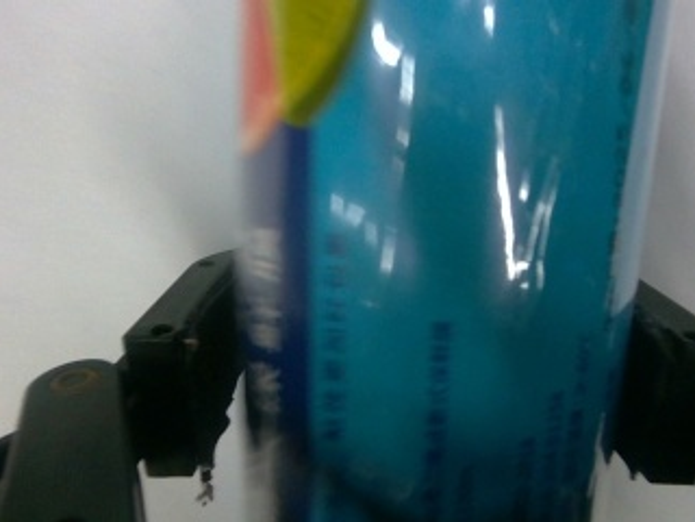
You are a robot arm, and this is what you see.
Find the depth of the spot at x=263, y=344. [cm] About 6.7cm from the camera.
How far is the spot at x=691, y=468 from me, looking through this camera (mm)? Looks like 75mm.
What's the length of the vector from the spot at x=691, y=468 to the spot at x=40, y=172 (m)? About 0.148m apart.
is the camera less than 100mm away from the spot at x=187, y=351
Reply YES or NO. YES.
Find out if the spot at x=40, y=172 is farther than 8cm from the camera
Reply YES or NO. YES.
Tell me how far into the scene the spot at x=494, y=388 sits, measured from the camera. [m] About 0.064m.
